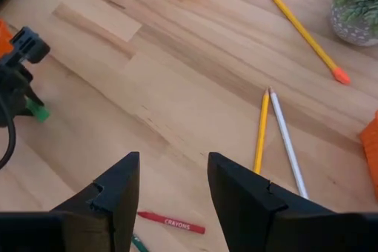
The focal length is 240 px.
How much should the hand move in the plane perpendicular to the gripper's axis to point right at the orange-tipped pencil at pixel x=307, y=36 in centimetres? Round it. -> 21 to the right, 5 up
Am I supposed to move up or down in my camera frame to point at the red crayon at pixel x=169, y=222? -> down
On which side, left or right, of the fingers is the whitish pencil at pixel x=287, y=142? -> right
